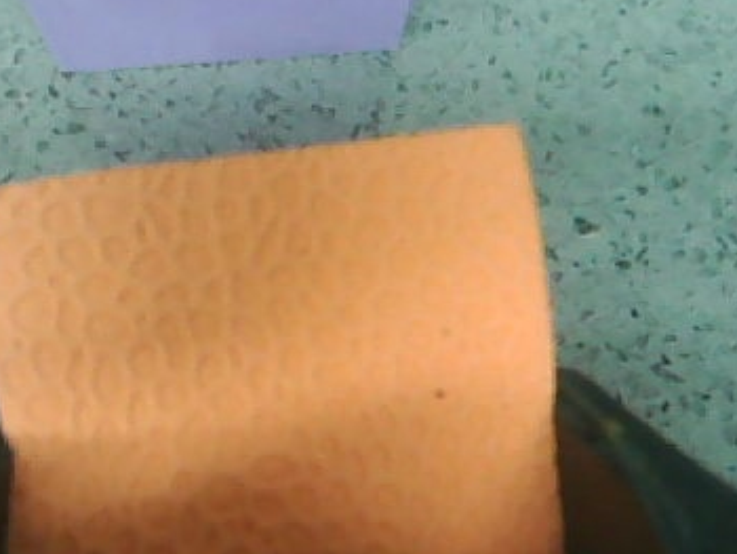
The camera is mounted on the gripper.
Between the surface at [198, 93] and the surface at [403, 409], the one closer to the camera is the surface at [403, 409].
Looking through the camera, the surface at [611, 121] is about 18.1 cm away.
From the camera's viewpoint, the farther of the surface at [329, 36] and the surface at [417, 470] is the surface at [329, 36].
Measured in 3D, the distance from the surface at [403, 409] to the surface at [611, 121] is 9.5 cm.
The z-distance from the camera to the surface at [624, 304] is 17.3 cm.
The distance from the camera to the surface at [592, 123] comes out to 18.0 cm.
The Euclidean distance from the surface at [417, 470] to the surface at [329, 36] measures 9.2 cm.
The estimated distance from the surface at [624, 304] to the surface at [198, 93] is 7.9 cm.
